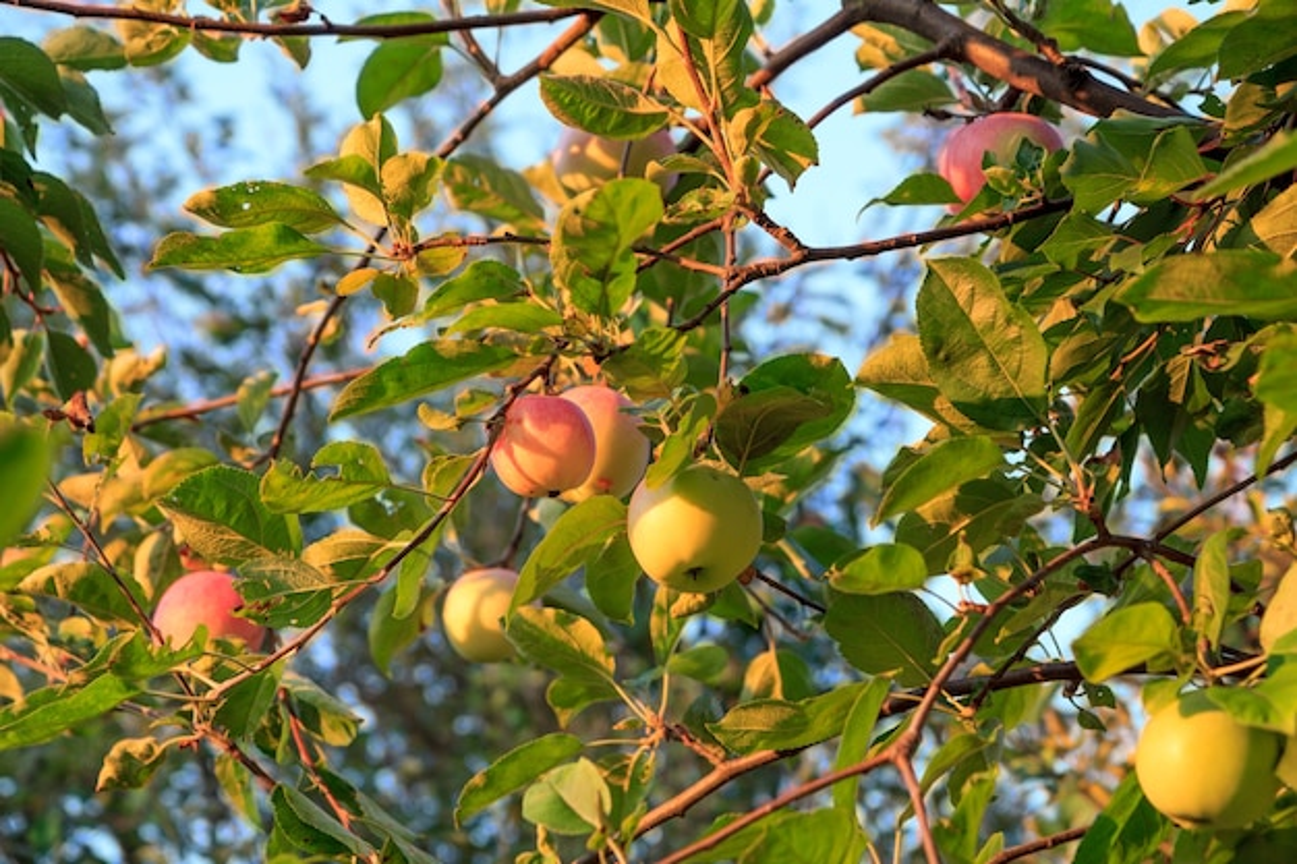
The photo places the red apple seen at (x=993, y=144) at a depth of 4.8 ft.
Between the red apple seen at (x=993, y=144) and the apple seen at (x=1206, y=765), the distance is 1.8 ft.
The range from the camera to the apple seen at (x=1206, y=765) is 3.3 ft.
Going straight from the brown branch seen at (x=869, y=249) to the green leaf seen at (x=419, y=373) covers 0.8 ft.
